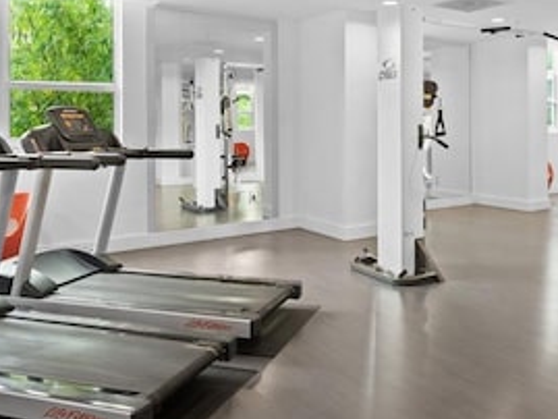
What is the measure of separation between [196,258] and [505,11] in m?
4.36

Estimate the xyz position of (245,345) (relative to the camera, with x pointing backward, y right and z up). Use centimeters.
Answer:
(-379, -17, -80)

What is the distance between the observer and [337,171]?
6860mm

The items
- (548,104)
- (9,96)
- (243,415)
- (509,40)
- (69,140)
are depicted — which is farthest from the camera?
(548,104)

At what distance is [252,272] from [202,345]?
7.15 feet

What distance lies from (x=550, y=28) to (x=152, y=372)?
6784 mm

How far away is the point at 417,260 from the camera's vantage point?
5.04 m

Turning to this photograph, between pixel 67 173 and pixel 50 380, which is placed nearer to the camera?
pixel 50 380

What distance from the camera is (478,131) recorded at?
895 centimetres

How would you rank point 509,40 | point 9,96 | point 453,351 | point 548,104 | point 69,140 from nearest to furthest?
point 453,351 < point 69,140 < point 9,96 < point 509,40 < point 548,104

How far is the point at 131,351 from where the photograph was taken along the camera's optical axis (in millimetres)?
3315

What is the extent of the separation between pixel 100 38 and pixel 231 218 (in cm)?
257

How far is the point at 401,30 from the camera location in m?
4.69

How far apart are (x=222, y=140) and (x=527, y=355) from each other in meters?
4.71

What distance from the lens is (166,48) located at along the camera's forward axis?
6.52 m

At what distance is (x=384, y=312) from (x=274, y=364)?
43.4 inches

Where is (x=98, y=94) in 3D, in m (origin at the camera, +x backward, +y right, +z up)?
(-6.39, -1.88, 1.27)

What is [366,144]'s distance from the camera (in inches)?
269

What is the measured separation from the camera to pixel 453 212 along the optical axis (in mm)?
8389

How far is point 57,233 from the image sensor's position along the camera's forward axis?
6.35m

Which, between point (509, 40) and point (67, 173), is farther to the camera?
point (509, 40)

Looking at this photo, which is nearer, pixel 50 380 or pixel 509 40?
pixel 50 380

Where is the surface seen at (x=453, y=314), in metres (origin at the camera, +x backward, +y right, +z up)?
(-4.15, 1.26, -0.73)
